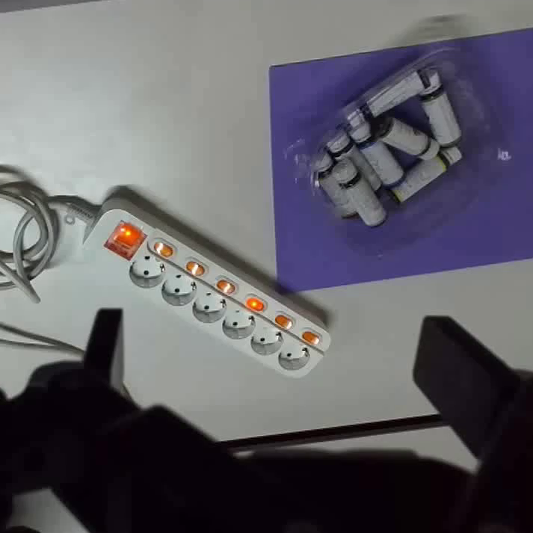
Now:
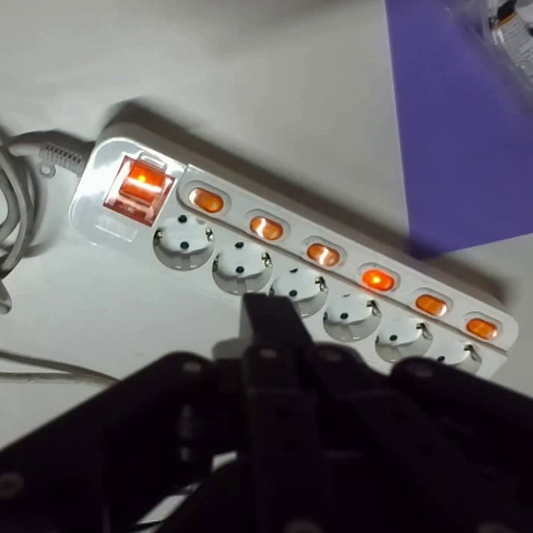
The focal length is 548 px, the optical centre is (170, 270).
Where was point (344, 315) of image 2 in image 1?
[235, 323]
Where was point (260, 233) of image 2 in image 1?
[193, 272]
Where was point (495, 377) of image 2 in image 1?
[315, 368]
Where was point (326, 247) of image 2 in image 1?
[228, 282]
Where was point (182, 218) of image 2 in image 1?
[147, 257]
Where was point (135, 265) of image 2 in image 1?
[115, 281]
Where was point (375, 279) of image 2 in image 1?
[253, 304]
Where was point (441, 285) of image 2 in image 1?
[289, 310]
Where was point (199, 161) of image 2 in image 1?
[161, 226]
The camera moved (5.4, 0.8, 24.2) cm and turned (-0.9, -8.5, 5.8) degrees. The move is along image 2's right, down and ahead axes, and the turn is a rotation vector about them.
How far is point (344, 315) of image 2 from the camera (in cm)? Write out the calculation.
Match in image 1: (235, 323)
Lens distortion: small
Corrected for the turn = (235, 323) rotated by (0.9, 8.5, -5.8) degrees = (324, 305)
Parallax in x = 324 - 344 = -20 px
Pixels from centre = 324 - 170 = 154 px
Depth = (focal length × move right - pixels from centre × move ahead) / parallax = (548 × 5.4 - 154 × 24.2) / (-20) = (2959.2 - 3726.8) / (-20) = -767.6 / (-20) = 38.4 cm
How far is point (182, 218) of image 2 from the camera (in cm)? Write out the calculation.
Match in image 1: (147, 257)
Lens distortion: small
Corrected for the turn = (147, 257) rotated by (0.9, 8.5, -5.8) degrees = (227, 247)
Parallax in x = 227 - 182 = 45 px
Pixels from centre = 227 - 170 = 57 px
Depth = (focal length × move right - pixels from centre × move ahead) / parallax = (548 × 5.4 - 57 × 24.2) / 45 = (2959.2 - 1379.4) / 45 = 1579.8 / 45 = 35.1 cm
